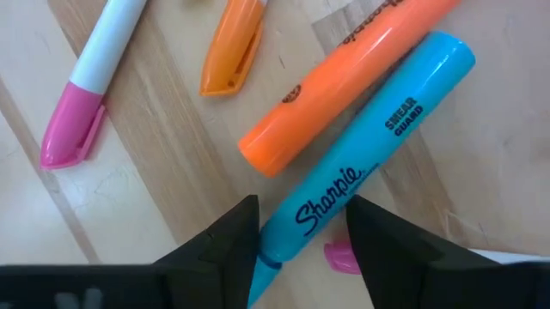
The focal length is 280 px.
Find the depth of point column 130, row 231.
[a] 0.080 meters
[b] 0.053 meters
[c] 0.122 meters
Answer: [c]
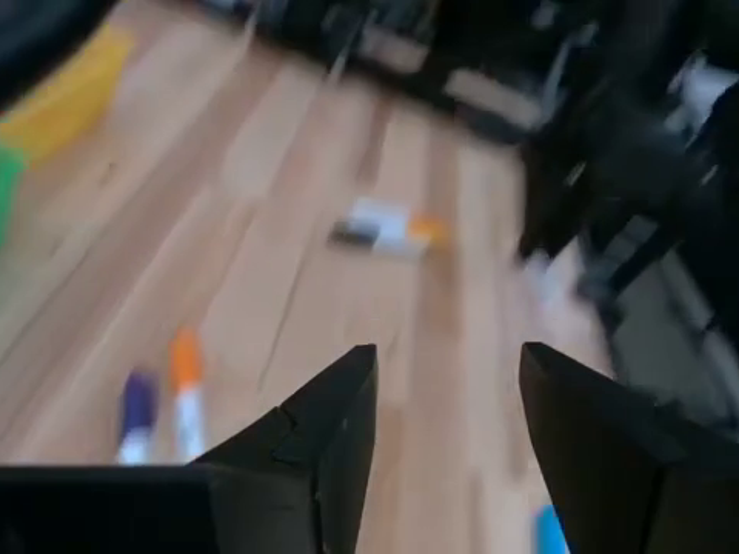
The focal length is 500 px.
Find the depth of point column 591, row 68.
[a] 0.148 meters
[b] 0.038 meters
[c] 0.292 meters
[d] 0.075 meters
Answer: [c]
